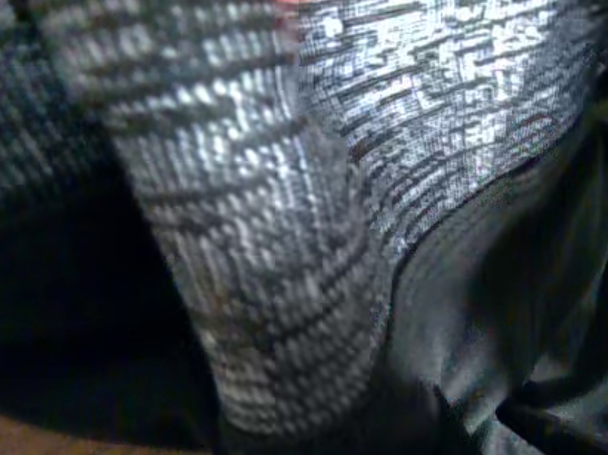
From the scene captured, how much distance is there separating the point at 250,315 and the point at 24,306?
0.115ft

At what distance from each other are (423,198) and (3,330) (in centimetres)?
7.0

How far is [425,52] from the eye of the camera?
3.15 inches

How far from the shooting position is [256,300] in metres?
0.062

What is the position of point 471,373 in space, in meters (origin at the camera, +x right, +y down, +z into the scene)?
(0.039, 0.034, 0.107)

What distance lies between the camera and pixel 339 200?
2.60 inches

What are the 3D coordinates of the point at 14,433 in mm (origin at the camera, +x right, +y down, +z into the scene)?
(-46, 33, 83)

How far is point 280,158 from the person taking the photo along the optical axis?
2.34 inches

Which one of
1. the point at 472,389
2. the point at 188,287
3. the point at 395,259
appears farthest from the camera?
the point at 472,389

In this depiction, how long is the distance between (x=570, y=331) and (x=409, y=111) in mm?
92

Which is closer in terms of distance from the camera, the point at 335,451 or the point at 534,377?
the point at 335,451

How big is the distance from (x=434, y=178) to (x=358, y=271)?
3.2 cm

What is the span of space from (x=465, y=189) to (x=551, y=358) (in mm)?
67

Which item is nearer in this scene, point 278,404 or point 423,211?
point 278,404

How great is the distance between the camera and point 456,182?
94 mm

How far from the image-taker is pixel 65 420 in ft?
0.265

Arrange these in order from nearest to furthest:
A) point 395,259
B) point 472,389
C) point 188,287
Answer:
point 188,287 → point 395,259 → point 472,389

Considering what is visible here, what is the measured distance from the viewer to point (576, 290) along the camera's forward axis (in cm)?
12.8

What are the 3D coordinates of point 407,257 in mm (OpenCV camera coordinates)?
(20, 6, 89)

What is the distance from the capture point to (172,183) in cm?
5.7

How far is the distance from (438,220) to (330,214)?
0.038m

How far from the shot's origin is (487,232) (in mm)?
105

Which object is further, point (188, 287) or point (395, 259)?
point (395, 259)
